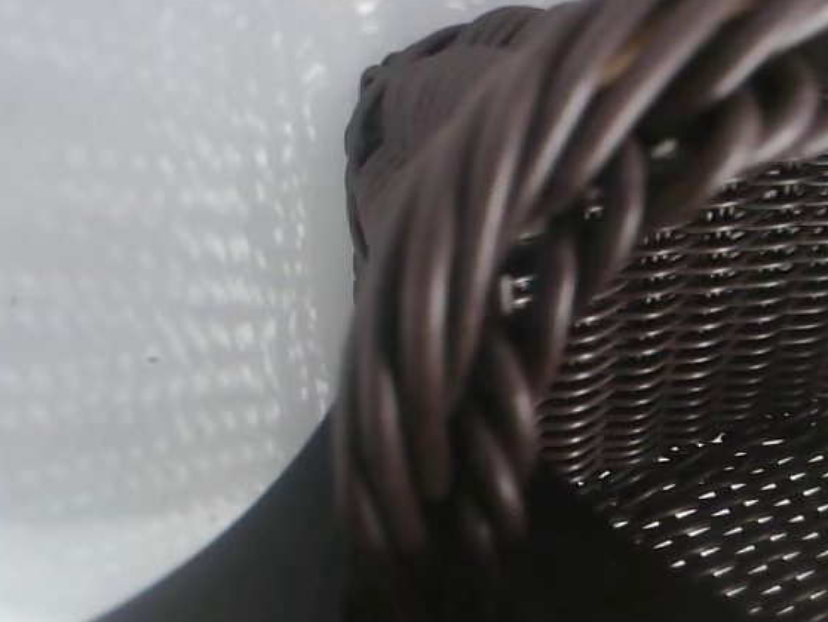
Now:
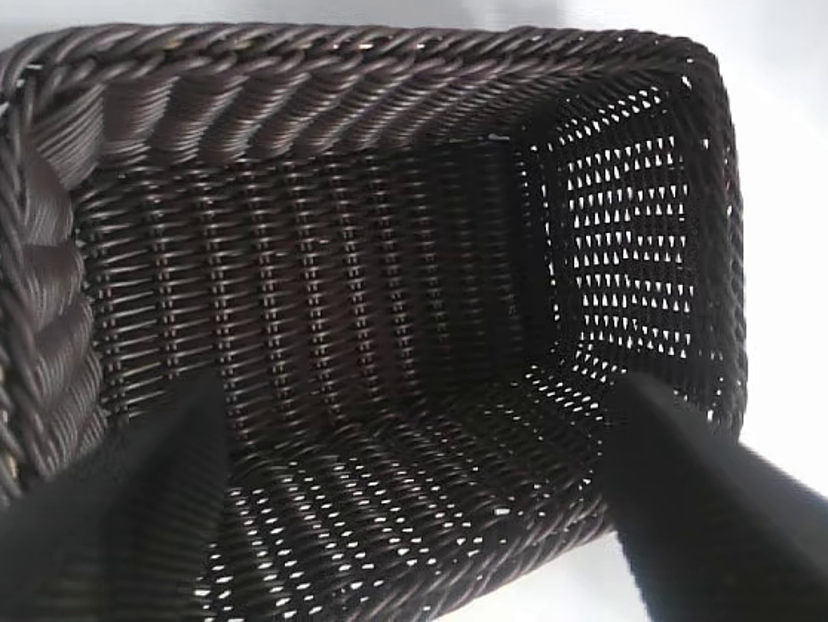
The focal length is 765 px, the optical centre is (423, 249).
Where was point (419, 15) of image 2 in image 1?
out of view
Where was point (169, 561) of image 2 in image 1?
on the gripper
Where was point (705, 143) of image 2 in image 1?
out of view
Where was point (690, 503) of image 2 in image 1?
on the gripper
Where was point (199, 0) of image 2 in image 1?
out of view
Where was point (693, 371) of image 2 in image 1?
out of view
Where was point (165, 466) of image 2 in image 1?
on the gripper
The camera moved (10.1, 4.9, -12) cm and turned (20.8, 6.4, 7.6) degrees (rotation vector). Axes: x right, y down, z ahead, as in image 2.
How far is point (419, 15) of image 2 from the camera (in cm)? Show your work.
In image 1: out of view, so can't triangulate
Depth ~ 36.8 cm
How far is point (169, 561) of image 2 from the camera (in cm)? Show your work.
In image 1: it moves with the camera, so can't triangulate
Depth ~ 9.3 cm
